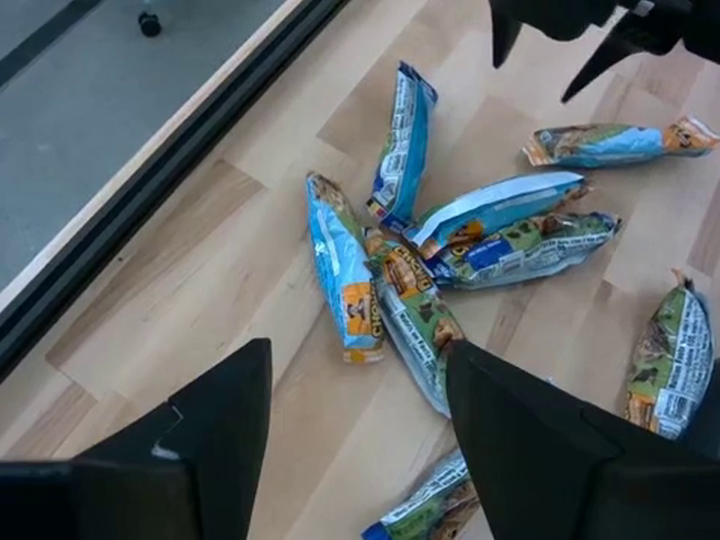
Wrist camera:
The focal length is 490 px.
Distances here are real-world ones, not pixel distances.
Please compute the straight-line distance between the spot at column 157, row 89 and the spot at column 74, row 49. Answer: approximately 30.7cm
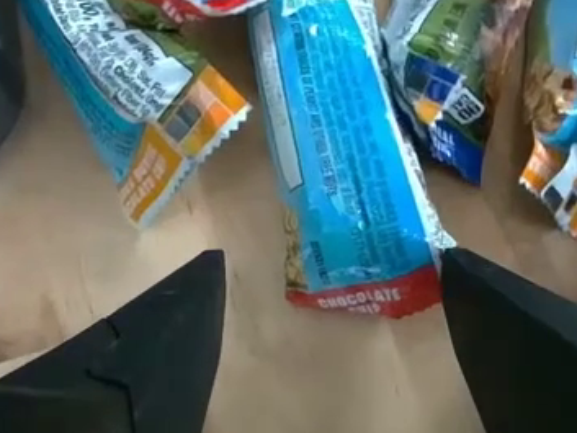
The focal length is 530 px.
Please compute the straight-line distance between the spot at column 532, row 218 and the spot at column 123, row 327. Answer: approximately 10.4cm
